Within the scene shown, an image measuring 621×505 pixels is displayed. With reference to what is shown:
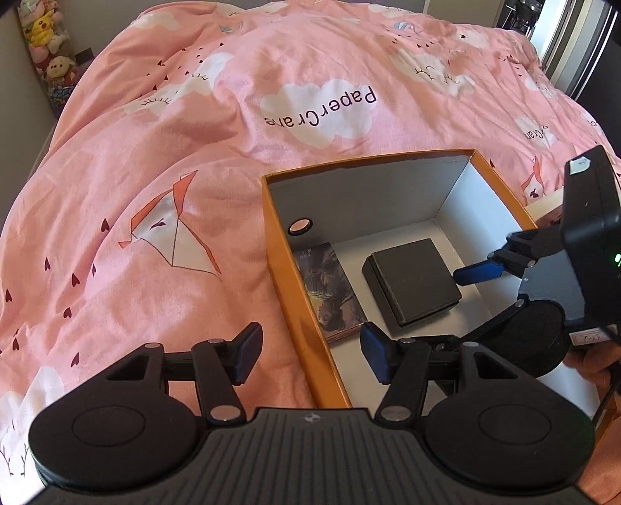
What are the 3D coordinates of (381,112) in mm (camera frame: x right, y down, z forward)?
(99, -205, 360)

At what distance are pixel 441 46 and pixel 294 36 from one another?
42.9cm

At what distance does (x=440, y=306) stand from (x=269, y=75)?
0.373m

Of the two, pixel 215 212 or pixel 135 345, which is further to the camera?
pixel 215 212

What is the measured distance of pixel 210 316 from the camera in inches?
8.02

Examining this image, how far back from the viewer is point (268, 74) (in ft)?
1.164

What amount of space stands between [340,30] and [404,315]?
50.8cm

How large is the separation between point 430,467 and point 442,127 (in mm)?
438

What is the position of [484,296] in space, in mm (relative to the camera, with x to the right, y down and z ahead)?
(193, 42, 278)

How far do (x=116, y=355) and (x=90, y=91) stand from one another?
51.7 centimetres

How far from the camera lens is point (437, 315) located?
27.0cm

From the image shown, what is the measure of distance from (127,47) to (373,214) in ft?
2.008

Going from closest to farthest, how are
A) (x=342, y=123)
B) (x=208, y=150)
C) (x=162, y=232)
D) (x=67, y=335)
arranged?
(x=67, y=335), (x=162, y=232), (x=208, y=150), (x=342, y=123)

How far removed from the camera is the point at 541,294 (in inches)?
5.16

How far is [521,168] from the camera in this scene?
0.376 metres

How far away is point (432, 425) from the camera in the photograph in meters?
0.051

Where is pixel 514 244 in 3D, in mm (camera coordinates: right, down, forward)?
(170, -12, 198)

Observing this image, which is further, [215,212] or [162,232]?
[215,212]

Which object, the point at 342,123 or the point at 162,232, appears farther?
the point at 342,123

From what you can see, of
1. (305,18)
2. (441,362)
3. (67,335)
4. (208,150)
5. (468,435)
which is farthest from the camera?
(305,18)

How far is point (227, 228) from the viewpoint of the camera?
26.6 cm

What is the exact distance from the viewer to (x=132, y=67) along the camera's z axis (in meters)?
0.402

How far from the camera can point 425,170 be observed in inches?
9.74
